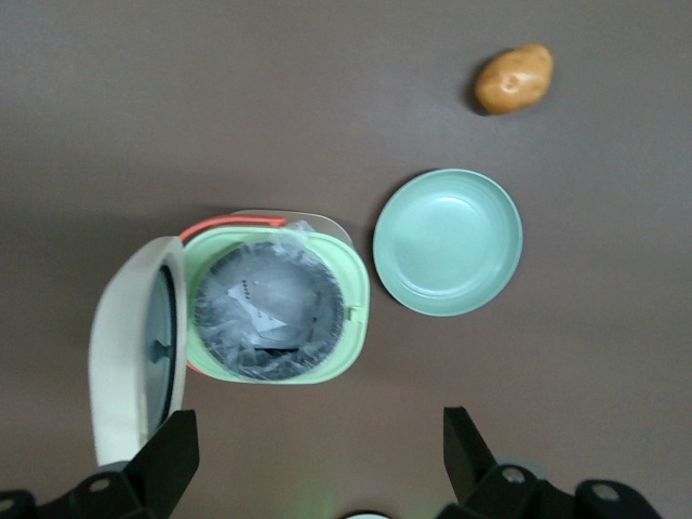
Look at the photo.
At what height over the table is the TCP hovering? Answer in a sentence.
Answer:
The drop is 41.2 centimetres.
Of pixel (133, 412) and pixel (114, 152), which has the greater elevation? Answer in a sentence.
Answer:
It's pixel (133, 412).
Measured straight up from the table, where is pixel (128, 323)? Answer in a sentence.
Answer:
Its height is 31.0 centimetres.
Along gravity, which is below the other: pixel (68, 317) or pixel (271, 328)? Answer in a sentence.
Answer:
It's pixel (68, 317).
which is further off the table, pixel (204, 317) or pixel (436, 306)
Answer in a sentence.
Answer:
Pixel (204, 317) is higher.
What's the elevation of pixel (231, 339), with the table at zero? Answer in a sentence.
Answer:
It's 18.3 centimetres up.
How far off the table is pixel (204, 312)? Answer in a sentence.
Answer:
Its height is 18.4 centimetres.
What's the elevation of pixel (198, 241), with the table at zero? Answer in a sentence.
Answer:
It's 16.2 centimetres up.
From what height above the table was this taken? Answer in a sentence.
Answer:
The camera is at 54.7 centimetres.
